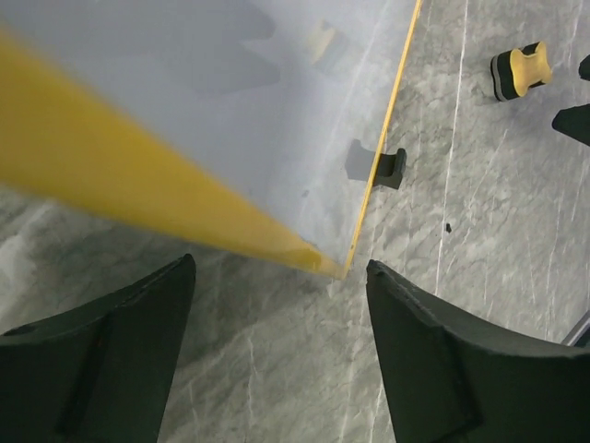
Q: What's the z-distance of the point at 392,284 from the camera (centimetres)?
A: 11.3
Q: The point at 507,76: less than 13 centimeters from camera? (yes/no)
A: no
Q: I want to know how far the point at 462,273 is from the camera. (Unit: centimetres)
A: 29.1
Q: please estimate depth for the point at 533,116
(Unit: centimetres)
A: 35.5
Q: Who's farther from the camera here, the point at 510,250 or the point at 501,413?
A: point at 510,250
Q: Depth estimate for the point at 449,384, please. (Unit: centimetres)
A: 7.0
